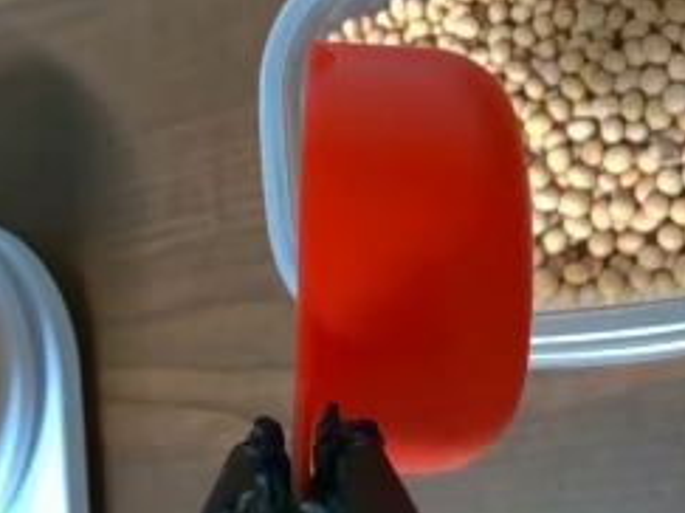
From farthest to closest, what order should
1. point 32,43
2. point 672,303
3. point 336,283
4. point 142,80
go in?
point 32,43 → point 142,80 → point 672,303 → point 336,283

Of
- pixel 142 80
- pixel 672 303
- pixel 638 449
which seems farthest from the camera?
pixel 142 80

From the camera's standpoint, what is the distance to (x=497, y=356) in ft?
0.34

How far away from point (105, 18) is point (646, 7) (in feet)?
0.80

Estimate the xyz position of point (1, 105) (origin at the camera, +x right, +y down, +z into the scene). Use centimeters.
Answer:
(-16.1, -7.1, 41.6)

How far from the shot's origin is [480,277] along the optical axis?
104mm

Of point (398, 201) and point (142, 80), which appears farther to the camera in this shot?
point (142, 80)

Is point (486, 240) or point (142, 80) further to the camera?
point (142, 80)

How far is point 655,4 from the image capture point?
23.1cm

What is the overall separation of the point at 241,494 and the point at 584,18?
19.4 cm

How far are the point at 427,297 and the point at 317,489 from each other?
0.089ft

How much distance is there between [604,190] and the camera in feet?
0.77

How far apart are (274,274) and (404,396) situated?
0.786 feet

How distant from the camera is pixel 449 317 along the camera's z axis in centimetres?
10.3

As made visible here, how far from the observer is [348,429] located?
0.305ft

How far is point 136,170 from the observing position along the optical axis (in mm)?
375

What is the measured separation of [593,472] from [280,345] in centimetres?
11.5

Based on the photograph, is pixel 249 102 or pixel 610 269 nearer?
pixel 610 269

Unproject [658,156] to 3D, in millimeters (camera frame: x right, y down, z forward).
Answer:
(77, -25, 228)

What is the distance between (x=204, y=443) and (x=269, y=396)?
34 mm

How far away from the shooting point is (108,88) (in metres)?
0.39

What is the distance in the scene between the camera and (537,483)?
291 millimetres

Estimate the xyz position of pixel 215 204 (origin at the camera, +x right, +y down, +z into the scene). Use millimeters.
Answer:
(-50, -21, 355)
